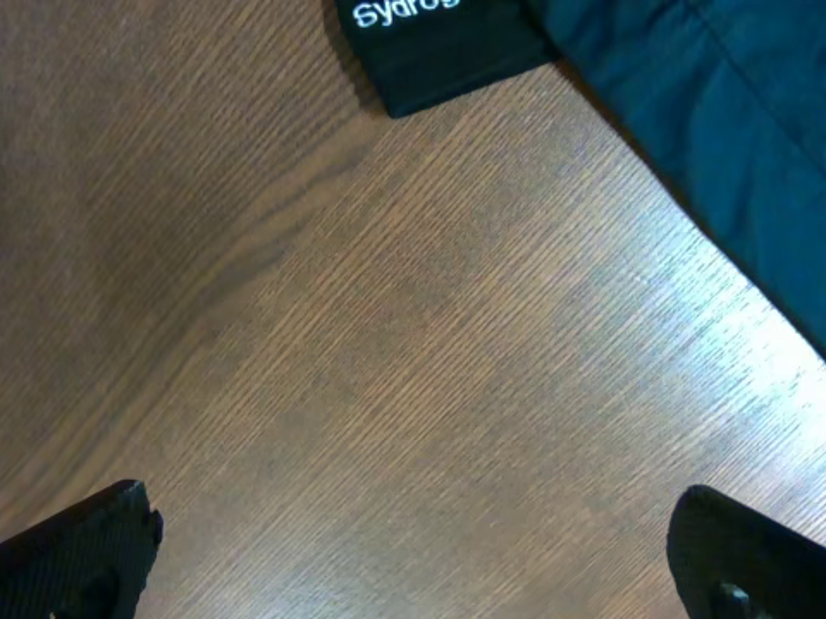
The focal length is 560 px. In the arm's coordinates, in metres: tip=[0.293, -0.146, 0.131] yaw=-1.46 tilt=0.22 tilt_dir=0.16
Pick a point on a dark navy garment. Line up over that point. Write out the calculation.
Dark navy garment: at (785, 100)
Where the gripper would land: (416, 320)
Offset right in the picture: about 0.141 m
Offset up in the picture: about 0.089 m
Picture right, in the arm's axes = (cos(yaw), sin(yaw)) = (cos(-1.46), sin(-1.46)) = (0.111, -0.994)
Picture up, in the arm's axes = (-sin(yaw), cos(yaw)) = (0.994, 0.111)
Move = offset right * picture right + offset up * picture up = 0.141 * (0.111, -0.994) + 0.089 * (0.994, 0.111) = (0.104, -0.130) m
Goal = tip + move = (0.293, -0.146) + (0.104, -0.130) = (0.397, -0.276) m
Distance to move = sqrt(0.104^2 + (-0.130)^2) = 0.166 m
Lined up already (within 0.02 m)? 0.166 >= 0.02, so no
